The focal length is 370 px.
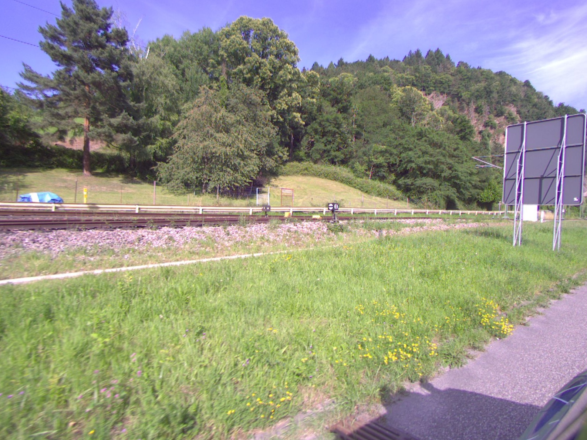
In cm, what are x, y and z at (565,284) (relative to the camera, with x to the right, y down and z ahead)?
(559, 127, 798)

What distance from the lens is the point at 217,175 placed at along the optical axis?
121 feet

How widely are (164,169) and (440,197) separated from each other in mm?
41841

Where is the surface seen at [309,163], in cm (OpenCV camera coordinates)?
(278, -972, 6631)

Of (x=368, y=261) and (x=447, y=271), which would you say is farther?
(x=368, y=261)

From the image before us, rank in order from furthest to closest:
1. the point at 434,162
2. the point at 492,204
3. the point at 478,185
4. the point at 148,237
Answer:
the point at 492,204 → the point at 478,185 → the point at 434,162 → the point at 148,237

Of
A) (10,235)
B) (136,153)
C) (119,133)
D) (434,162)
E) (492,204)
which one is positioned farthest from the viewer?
(492,204)

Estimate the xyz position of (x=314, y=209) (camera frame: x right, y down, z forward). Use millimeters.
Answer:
(1707, -818, 30179)

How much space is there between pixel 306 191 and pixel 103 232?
44.6 metres

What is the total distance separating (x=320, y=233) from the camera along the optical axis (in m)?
13.0

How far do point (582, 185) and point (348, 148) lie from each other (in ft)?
197

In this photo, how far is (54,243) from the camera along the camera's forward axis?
22.8ft

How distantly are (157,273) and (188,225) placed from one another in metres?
4.82

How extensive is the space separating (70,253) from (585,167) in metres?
15.7

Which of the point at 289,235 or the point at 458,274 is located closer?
the point at 458,274

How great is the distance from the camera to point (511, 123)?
14947mm

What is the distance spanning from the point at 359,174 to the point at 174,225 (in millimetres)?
61984

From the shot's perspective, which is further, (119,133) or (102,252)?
(119,133)

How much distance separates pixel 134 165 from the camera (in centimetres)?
4293

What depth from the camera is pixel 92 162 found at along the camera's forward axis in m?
40.8

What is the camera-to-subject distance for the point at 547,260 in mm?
9228

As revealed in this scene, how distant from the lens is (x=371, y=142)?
2694 inches

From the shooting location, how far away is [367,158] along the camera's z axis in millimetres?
65377
